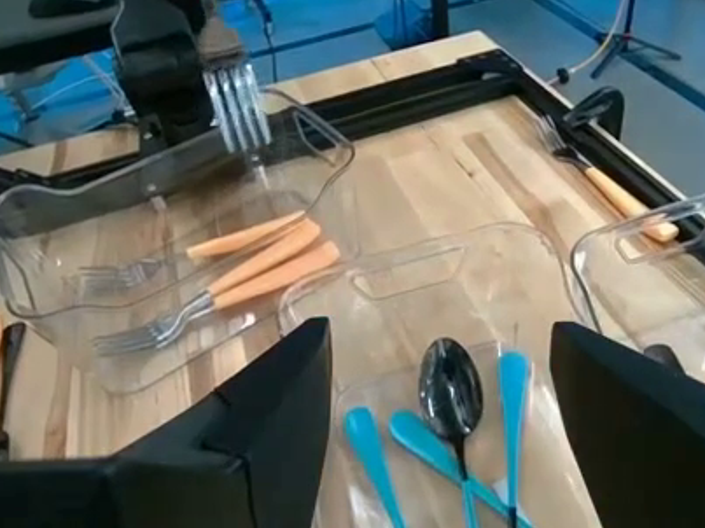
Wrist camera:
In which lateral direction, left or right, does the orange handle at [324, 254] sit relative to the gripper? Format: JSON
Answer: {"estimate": "left"}
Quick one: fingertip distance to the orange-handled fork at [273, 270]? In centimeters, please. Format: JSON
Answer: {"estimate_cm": 39.1}
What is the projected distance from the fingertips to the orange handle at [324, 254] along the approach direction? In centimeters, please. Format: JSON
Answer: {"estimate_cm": 36.2}
